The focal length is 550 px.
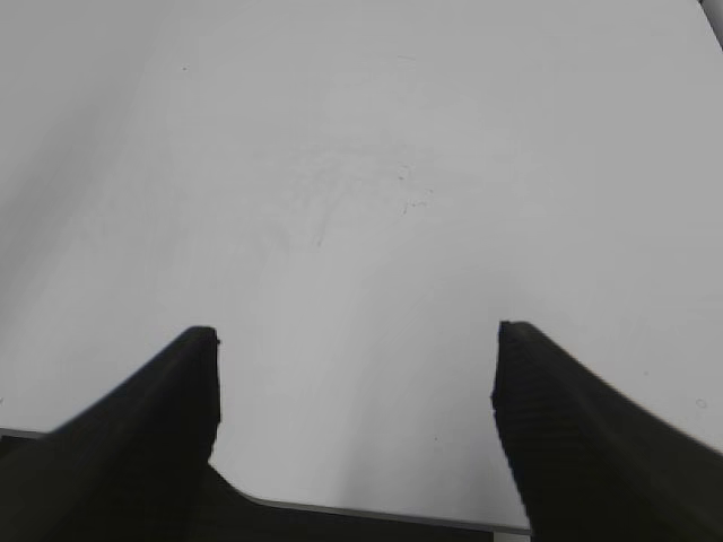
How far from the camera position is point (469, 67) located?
55.1 centimetres

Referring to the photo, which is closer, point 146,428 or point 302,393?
point 146,428

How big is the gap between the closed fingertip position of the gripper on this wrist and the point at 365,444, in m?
0.226

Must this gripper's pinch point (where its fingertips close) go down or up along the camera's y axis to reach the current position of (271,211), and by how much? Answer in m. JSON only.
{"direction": "up", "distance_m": 0.057}

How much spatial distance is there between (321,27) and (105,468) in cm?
59.4

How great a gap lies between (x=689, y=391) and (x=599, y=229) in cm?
13.1

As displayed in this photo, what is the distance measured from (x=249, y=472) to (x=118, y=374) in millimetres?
111

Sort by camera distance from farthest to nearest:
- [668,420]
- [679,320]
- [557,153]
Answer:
[557,153] > [679,320] > [668,420]

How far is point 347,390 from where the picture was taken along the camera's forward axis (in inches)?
13.77

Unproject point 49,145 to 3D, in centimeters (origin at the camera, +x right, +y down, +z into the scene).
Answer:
(-28.0, -9.4, 49.8)

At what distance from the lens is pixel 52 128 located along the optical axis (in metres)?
0.512

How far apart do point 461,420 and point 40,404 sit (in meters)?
0.261

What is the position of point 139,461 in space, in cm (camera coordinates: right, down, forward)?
(-3.3, 3.1, 8.2)

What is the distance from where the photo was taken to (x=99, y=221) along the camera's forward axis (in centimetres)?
44.1

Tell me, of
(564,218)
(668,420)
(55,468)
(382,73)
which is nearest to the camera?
(55,468)

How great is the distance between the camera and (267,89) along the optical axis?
539mm

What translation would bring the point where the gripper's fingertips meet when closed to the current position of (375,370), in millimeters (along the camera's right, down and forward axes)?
(9, 52, 236)

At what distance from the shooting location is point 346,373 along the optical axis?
357 mm

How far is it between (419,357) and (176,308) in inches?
6.77

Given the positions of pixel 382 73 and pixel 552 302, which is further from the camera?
pixel 382 73

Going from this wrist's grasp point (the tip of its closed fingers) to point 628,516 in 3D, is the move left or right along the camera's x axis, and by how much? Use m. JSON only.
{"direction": "right", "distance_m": 0.033}

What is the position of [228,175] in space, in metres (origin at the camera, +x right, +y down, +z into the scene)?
(-0.115, -0.063, 0.470)

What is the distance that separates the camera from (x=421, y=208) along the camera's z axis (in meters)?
0.442

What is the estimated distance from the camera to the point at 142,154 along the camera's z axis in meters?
0.488

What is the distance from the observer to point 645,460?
0.231ft

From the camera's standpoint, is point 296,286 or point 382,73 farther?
point 382,73

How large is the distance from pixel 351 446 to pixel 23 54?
539mm
